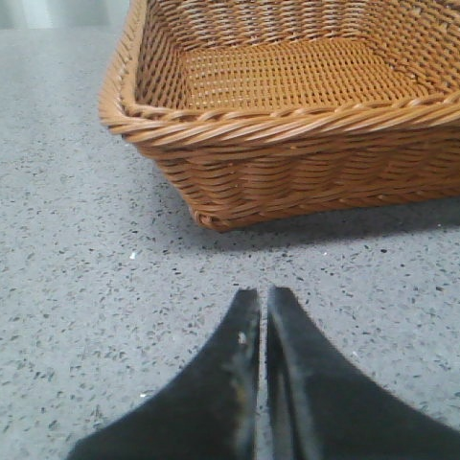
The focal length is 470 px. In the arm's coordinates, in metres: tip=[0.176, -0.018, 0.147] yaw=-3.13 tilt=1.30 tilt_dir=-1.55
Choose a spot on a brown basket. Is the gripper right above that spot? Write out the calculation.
Brown basket: pixel (292, 128)
Going straight down, the gripper lands at: (255, 436)
Error right in the picture ~ 0.012 m
Error up in the picture ~ 0.080 m
Picture right, in the arm's axes = (cos(yaw), sin(yaw)) = (cos(-3.13), sin(-3.13)) = (-1.000, -0.012)
Picture up, in the arm's axes = (-sin(yaw), cos(yaw)) = (0.012, -1.000)
Move = error right * picture right + error up * picture up = 0.012 * (-1.000, -0.012) + 0.080 * (0.012, -1.000) = (-0.011, -0.080) m
New position = tip + move = (0.176, -0.018) + (-0.011, -0.080) = (0.165, -0.098) m
Length of the move = sqrt((-0.011)**2 + (-0.080)**2) = 0.081 m
Lined up (within 0.02 m)? 0.081 >= 0.02, so no
